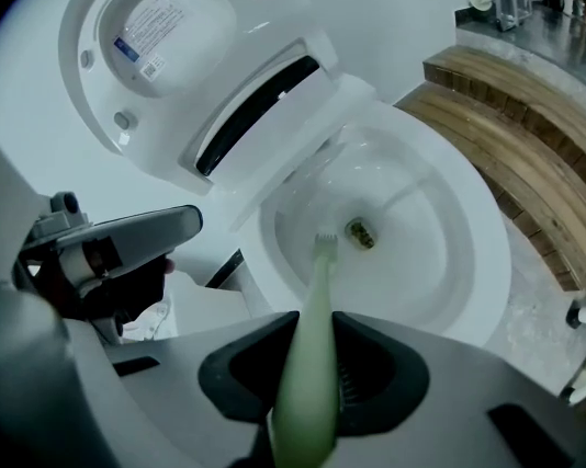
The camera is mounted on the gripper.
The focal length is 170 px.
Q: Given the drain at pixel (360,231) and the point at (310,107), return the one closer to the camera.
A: the point at (310,107)
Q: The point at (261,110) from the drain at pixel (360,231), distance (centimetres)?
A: about 39.9 centimetres
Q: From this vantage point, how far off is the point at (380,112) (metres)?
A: about 0.236 metres
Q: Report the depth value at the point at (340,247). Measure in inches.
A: about 17.3 inches
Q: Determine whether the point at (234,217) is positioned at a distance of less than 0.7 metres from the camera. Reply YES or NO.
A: YES
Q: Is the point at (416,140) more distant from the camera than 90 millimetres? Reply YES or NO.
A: YES
